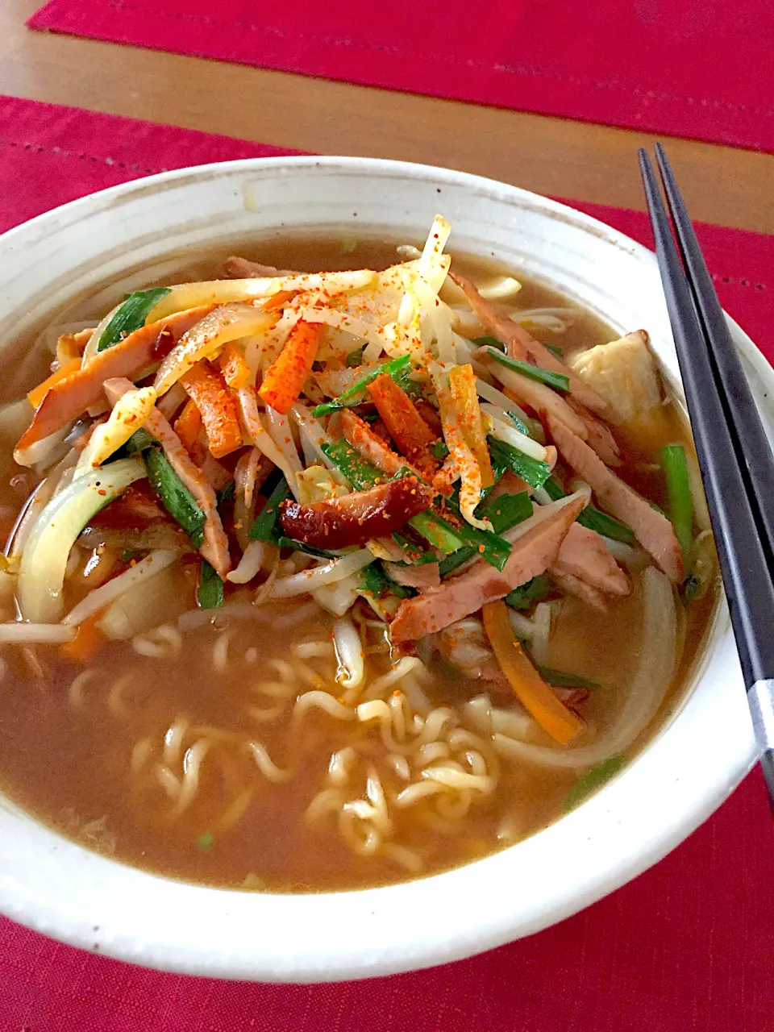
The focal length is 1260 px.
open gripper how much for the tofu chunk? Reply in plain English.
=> Something like 2.3 cm.
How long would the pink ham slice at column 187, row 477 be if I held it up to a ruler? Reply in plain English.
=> close to 5.3 cm
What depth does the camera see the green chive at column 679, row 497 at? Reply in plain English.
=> About 32.7 cm from the camera.
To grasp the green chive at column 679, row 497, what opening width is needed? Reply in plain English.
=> Just about 0.6 cm.
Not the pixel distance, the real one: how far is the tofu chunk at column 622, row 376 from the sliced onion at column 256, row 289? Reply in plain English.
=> About 9.9 cm.
